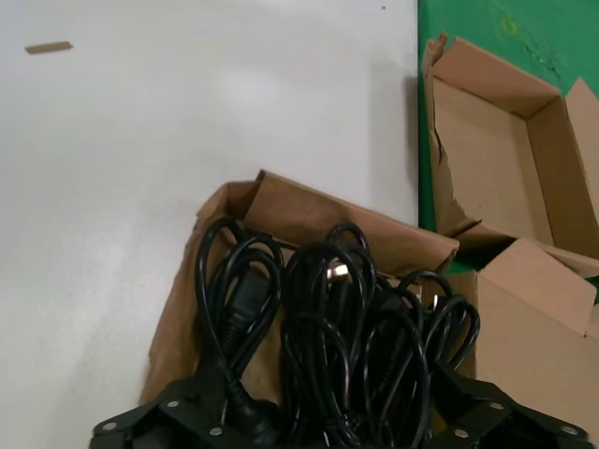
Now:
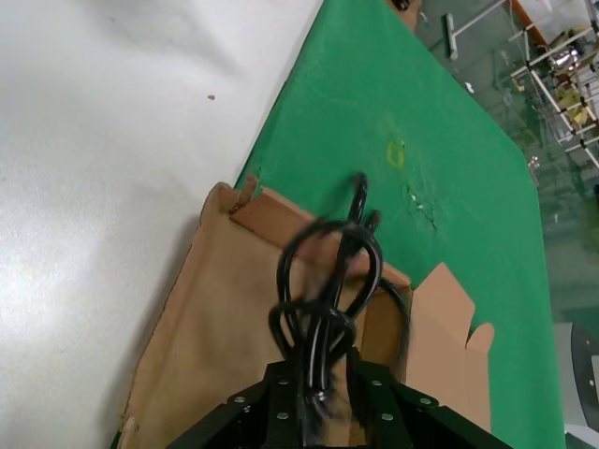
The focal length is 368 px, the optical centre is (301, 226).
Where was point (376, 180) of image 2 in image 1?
[502, 44]
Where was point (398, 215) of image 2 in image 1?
[526, 67]
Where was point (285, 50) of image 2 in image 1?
out of view
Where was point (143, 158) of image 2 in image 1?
[366, 47]
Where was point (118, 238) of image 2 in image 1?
[374, 90]
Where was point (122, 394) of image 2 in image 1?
[411, 167]
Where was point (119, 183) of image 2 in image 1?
[362, 62]
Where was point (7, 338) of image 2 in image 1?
[352, 139]
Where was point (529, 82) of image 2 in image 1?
out of view
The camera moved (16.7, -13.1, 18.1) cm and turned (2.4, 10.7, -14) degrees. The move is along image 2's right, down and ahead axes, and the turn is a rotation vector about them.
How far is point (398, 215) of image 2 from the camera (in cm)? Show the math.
Match in image 1: (526, 67)
Lens distortion: small
Corrected for the turn = (526, 67) rotated by (-2.4, -10.7, 14) degrees = (464, 143)
Disparity in y = 143 - 215 = -72 px
Pixels from centre = 143 - 226 = -83 px
Depth = (focal length * move down - pixels from centre * move ahead) / disparity = (368 * (-13.1) - (-83) * 18.1) / (-72) = (-4820.8 - (-1502.3)) / (-72) = -3318.5 / (-72) = 46.1 cm
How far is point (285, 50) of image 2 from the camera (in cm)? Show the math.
Match in image 1: out of view, so can't triangulate
Depth by eye ≈ 42.8 cm
